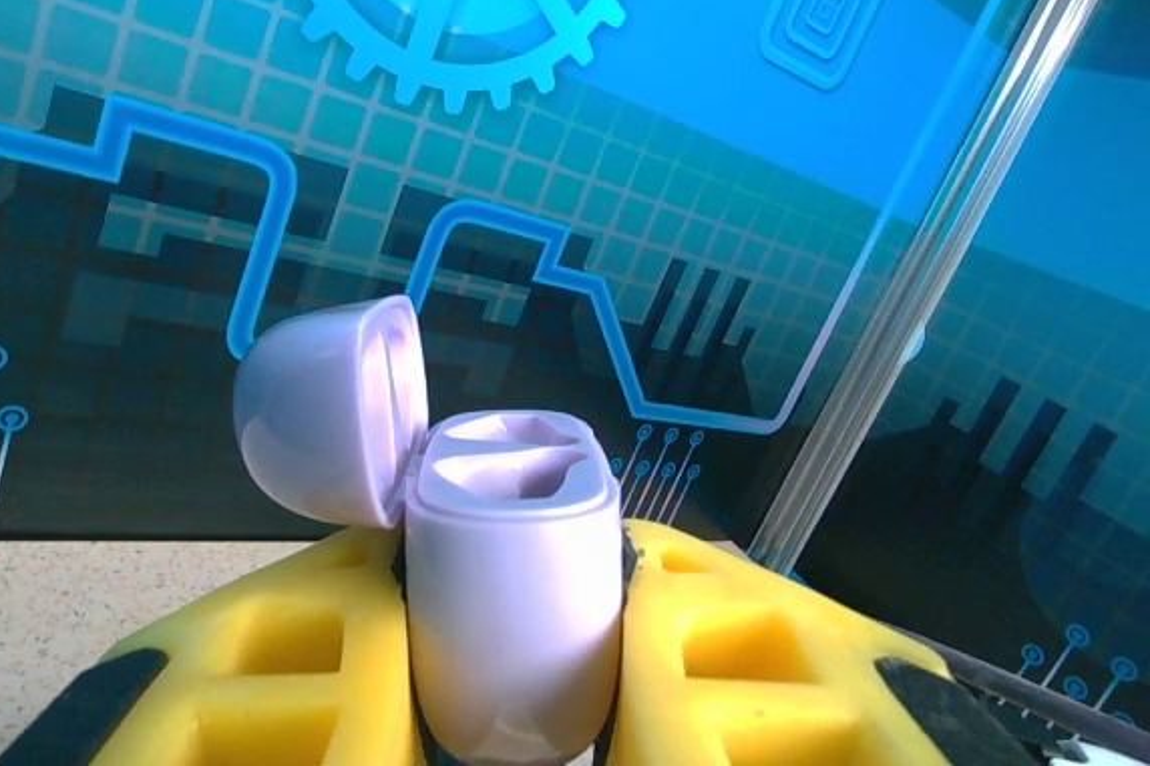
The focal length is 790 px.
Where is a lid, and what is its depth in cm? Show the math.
Pixel: (330, 385)
Opposite edges: (330, 310), (330, 521)
Size in the image = 521 − 310 = 211 px
Physical size ≈ 1.9 cm
Distance from the camera = focal length × physical size ÷ size in the image = 790 × 1.9 ÷ 211 = 7.1 cm
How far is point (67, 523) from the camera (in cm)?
51.8
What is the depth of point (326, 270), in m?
0.54
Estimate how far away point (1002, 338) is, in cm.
76.3
